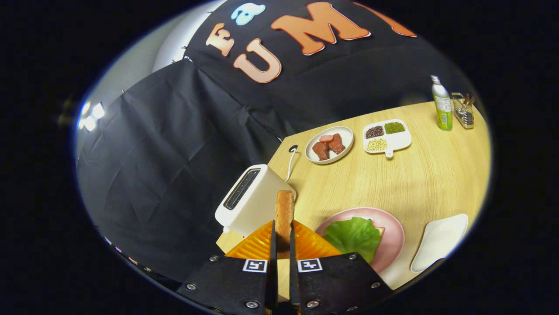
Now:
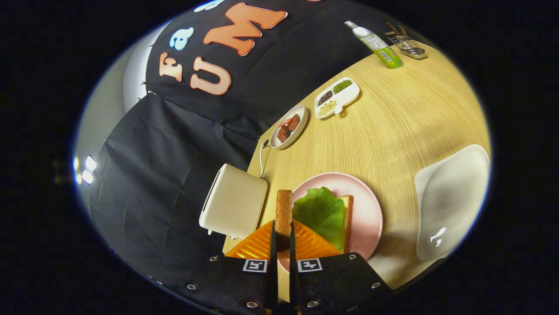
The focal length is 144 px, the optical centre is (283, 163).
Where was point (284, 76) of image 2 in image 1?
[337, 90]
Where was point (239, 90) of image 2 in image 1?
[282, 85]
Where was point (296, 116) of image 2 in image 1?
[338, 136]
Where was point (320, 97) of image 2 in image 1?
[368, 128]
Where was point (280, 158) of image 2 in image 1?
[313, 172]
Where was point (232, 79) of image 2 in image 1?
[281, 73]
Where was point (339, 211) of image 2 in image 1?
[374, 237]
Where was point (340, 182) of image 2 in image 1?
[380, 217]
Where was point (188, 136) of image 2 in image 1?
[209, 113]
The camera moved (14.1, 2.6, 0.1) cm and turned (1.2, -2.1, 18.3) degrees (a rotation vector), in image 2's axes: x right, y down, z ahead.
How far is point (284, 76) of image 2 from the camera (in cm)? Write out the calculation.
Same point in image 1: (337, 90)
Lens distortion: too large to triangulate
Estimated depth ≈ 58.9 cm
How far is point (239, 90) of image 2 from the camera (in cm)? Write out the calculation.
Same point in image 1: (282, 85)
Lens distortion: too large to triangulate
Estimated depth ≈ 73.9 cm
